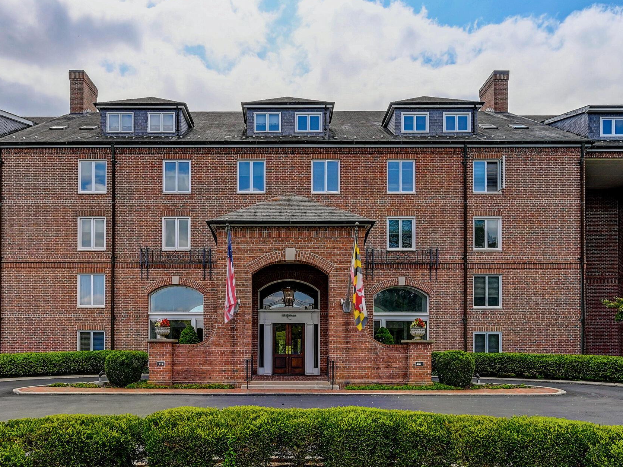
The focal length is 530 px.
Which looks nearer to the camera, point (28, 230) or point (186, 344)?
point (186, 344)

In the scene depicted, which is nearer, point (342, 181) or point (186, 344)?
point (186, 344)

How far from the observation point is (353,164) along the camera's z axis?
26864mm

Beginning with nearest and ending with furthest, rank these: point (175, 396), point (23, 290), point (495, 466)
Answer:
point (495, 466) → point (175, 396) → point (23, 290)

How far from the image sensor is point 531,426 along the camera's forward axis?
8.03m

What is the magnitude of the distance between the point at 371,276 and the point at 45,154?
683 inches

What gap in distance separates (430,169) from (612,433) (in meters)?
20.4

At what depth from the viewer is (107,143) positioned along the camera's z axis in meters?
26.1

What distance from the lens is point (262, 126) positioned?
90.6 feet

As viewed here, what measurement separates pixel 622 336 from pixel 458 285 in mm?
10203

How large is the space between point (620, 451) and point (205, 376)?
13.9 meters

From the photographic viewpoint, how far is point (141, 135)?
89.0 ft

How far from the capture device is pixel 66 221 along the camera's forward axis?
2576 cm

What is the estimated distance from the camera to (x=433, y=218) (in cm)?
2677

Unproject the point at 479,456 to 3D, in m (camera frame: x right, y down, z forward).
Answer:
(2.46, 3.29, 7.86)

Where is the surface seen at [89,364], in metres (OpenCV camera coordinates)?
(-10.04, 5.94, 23.37)

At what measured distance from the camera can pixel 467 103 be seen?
91.2 ft

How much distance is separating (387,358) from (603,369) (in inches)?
416

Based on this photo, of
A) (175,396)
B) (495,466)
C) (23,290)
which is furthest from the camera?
(23,290)

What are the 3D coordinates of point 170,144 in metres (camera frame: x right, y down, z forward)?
(-7.07, -4.48, 26.33)

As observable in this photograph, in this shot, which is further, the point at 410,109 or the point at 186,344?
the point at 410,109

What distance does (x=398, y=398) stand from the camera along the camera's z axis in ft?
53.8

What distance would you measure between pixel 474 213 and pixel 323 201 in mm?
7560
